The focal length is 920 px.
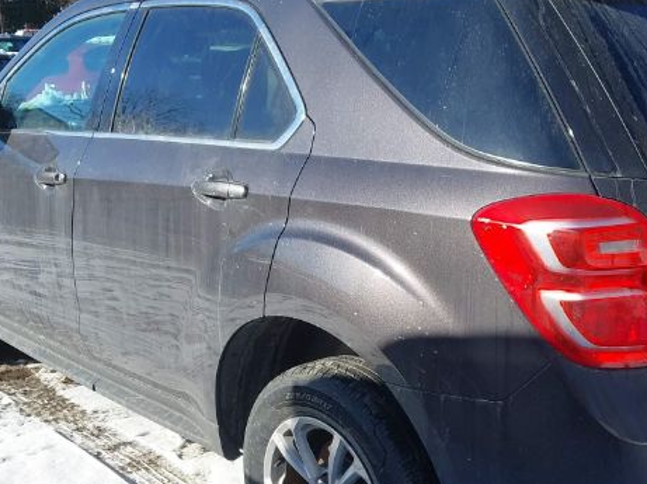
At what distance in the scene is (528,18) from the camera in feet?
7.53

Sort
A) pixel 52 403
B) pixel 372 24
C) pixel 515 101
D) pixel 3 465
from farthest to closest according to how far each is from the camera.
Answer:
pixel 52 403, pixel 3 465, pixel 372 24, pixel 515 101

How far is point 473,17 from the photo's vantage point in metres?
2.40

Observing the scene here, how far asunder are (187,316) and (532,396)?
142 centimetres

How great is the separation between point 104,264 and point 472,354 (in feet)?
5.94

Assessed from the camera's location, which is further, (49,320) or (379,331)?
(49,320)

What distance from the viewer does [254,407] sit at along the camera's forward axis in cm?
290

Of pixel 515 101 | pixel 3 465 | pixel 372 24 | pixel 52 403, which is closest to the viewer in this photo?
pixel 515 101

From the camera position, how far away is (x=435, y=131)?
237 centimetres

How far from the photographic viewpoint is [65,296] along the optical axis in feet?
12.6

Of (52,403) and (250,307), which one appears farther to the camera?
(52,403)

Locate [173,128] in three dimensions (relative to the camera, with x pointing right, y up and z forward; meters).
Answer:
(-0.52, 0.39, 3.28)

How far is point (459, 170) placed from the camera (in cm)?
226

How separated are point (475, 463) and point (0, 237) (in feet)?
9.27

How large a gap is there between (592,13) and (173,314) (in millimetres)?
1694

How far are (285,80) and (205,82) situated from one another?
476 millimetres

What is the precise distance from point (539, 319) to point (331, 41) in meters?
1.12

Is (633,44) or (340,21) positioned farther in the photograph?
(340,21)

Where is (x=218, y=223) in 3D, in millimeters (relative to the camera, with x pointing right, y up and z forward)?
(-329, 55, 2933)

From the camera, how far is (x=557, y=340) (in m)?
2.03

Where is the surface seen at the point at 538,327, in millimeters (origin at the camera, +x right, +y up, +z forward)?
(490, -195, 2054)

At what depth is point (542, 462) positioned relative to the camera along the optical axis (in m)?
2.07

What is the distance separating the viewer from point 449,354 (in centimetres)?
219
